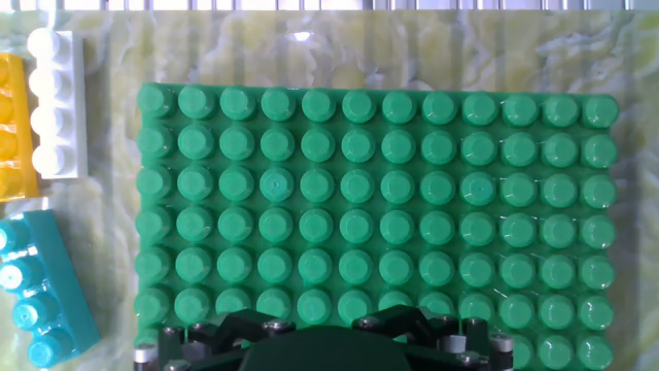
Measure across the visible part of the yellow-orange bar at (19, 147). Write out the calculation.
Actual size ≈ 12.5 cm
Endpoints: (19, 58), (19, 197)
Apparent size = 197 - 58 = 139 px
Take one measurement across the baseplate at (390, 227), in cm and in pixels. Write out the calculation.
Actual size ≈ 37.4 cm
Endpoints: (136, 221), (614, 233)
Apparent size = √((614 - 136)² + (233 - 221)²) = 478 px
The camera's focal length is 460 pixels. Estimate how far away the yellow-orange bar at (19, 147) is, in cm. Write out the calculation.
Distance from the camera = focal length × actual size / apparent size = 460 × 12.5 / 139 = 41.4 cm
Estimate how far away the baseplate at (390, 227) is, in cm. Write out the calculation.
Distance from the camera = focal length × actual size / apparent size = 460 × 37.4 / 478 = 36.0 cm
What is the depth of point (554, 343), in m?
0.37
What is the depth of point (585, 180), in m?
0.37
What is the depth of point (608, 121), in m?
0.37
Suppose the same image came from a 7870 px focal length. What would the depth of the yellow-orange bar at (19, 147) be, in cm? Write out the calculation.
Distance from the camera = focal length × actual size / apparent size = 7870 × 12.5 / 139 = 707.7 cm
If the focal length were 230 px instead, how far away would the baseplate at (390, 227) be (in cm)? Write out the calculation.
Distance from the camera = focal length × actual size / apparent size = 230 × 37.4 / 478 = 18.0 cm
